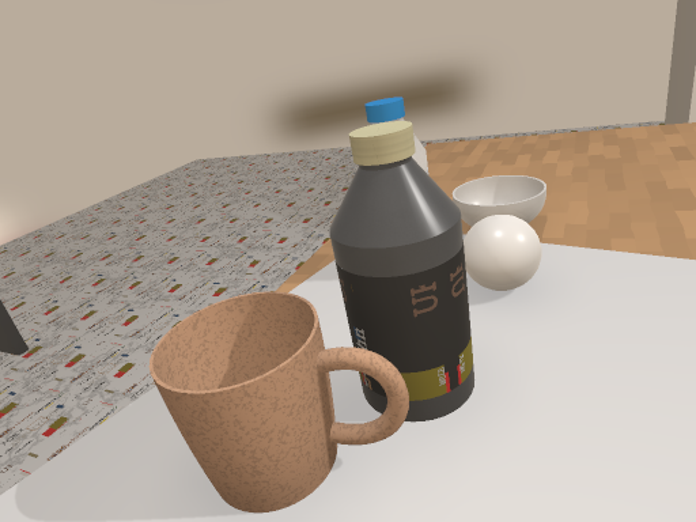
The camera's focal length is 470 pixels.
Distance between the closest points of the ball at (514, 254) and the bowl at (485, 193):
52 mm
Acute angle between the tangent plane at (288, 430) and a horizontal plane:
86°
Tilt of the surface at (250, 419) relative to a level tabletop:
88°
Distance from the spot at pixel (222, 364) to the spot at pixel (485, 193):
344 mm
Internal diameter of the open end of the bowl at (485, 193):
82 mm
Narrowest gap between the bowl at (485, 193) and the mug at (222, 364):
240 mm
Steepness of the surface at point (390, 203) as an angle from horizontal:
56°
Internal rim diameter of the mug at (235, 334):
75 mm
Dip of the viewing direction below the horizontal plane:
25°
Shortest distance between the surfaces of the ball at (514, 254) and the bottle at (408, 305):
60 mm
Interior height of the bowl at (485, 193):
29 mm
